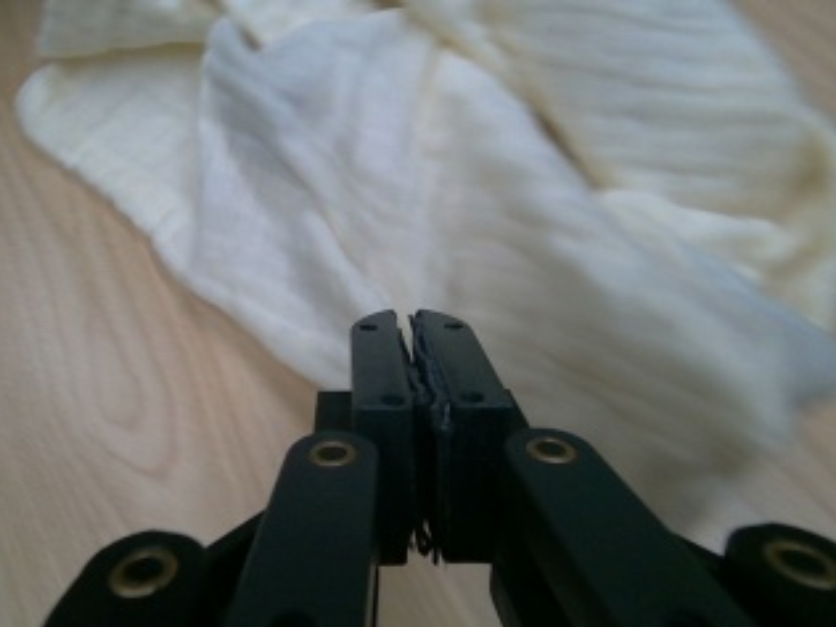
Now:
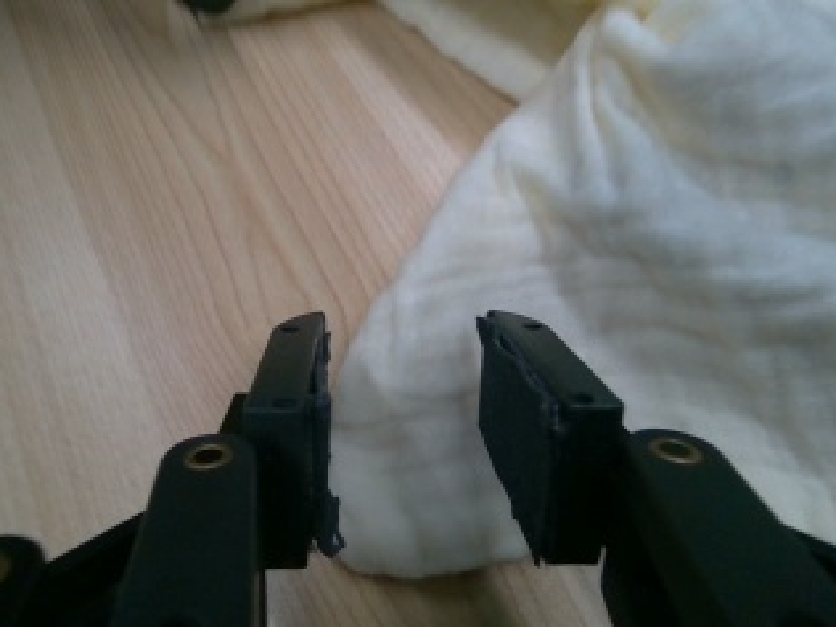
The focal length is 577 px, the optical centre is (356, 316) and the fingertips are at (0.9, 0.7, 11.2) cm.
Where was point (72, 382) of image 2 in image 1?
out of view
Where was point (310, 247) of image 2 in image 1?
[146, 333]
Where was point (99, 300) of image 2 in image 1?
out of view
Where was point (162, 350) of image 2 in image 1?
out of view
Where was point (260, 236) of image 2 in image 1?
[99, 322]
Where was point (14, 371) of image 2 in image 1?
out of view
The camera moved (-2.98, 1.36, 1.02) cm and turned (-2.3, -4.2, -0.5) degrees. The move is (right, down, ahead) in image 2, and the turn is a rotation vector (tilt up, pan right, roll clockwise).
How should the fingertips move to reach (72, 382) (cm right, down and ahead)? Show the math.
In image 1: out of view, so can't triangulate
Depth ≈ 12.2 cm
Right of the camera = (x - centre x) · depth / focal length = (72 - 356) · 12.2 / 577 = -6.0 cm
Down from the camera = (y - centre y) · depth / focal length = (382 - 316) · 12.2 / 577 = 1.4 cm
From the fingertips = (right, down, depth) - fingertips = (-6.0, 1.4, 12.2) - (0.9, 0.7, 11.2) = (-6.9, 0.7, 1.0) cm
Would the fingertips close on that exact spot? no
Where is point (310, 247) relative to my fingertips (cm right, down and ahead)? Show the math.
In image 1: (146, 333)
Lens distortion: small
Without the rotation = (146, 333) rotated by (2.3, 4.2, 0.5) degrees = (193, 308)
Parallax in x = 193 - 310 = -117 px
Pixels from centre = 193 - 356 = -163 px
Depth = (focal length · move right - pixels from centre · move ahead) / parallax = (577 · (-2.98) - (-163) · 1.02) / (-117) = (-1719.46 - (-166.26)) / (-117) = -1553.2 / (-117) = 13.3 cm
Right of the camera = (x - centre x) · depth / focal length = (310 - 356) · 13.3 / 577 = -1.1 cm
Down from the camera = (y - centre y) · depth / focal length = (247 - 316) · 13.3 / 577 = -1.6 cm
From the fingertips = (right, down, depth) - fingertips = (-1.1, -1.6, 13.3) - (0.9, 0.7, 11.2) = (-2.0, -2.3, 2.1) cm
Would the fingertips close on that exact spot? no
